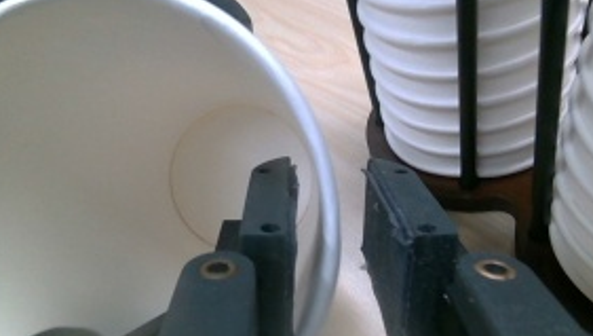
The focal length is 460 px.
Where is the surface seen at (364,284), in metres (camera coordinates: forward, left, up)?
(0.200, -0.029, -0.051)

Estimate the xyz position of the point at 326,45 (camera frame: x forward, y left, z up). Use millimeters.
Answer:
(347, -22, 92)

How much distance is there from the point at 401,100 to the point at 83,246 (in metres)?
0.136

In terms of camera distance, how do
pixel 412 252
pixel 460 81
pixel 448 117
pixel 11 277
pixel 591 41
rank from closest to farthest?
1. pixel 412 252
2. pixel 11 277
3. pixel 591 41
4. pixel 460 81
5. pixel 448 117

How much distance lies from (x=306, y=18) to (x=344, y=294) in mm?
259

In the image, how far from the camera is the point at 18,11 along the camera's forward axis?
7.9cm

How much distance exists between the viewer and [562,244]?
0.161m

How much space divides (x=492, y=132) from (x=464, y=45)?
4.9 cm

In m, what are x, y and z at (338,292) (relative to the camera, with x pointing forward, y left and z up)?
(0.202, -0.018, -0.055)

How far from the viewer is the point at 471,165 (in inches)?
7.80

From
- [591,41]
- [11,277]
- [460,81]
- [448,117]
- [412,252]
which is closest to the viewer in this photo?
[412,252]

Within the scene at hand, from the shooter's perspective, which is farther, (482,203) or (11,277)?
(482,203)

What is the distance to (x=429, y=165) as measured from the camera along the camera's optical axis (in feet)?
0.704

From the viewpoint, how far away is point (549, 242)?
0.175m

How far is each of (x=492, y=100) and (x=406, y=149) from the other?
53 millimetres

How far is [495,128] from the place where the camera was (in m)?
0.186

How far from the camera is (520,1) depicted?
0.151 meters

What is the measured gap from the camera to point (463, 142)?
0.189 m

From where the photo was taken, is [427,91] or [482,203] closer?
[427,91]

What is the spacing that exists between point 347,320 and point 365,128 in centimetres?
10.9

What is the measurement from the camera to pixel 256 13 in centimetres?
41.7

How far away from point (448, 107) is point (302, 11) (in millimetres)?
246
